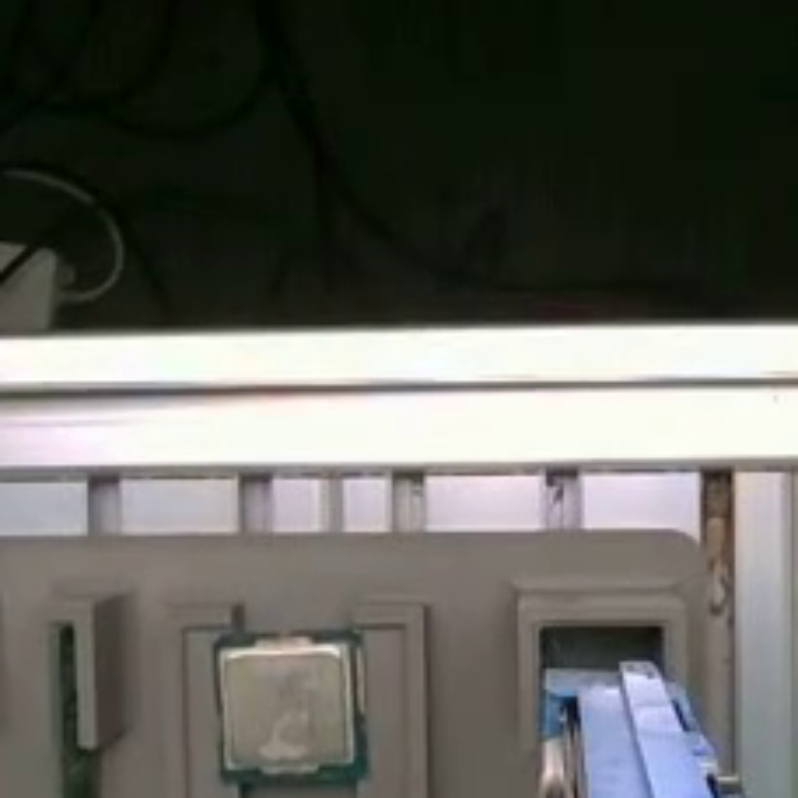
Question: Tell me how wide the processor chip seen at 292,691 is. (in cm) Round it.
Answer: I'd say 3 cm.

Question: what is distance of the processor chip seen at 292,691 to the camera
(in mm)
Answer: Close to 340 mm.

